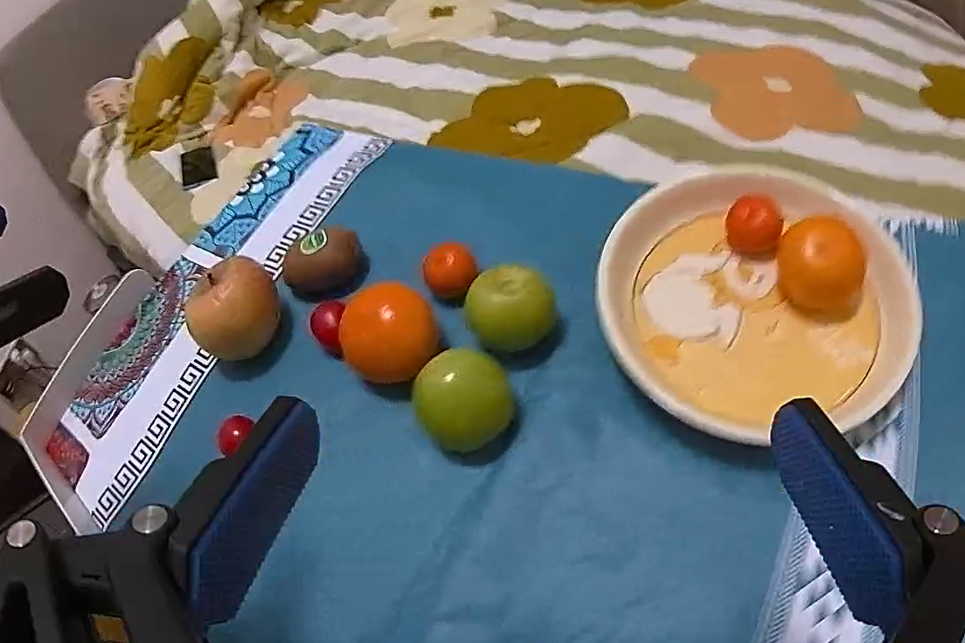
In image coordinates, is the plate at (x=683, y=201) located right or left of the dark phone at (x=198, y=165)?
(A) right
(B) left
(A)
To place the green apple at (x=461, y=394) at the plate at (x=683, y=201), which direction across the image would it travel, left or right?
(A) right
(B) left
(A)
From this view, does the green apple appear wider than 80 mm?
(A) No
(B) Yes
(A)
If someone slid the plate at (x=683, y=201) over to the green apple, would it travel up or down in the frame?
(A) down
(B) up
(A)
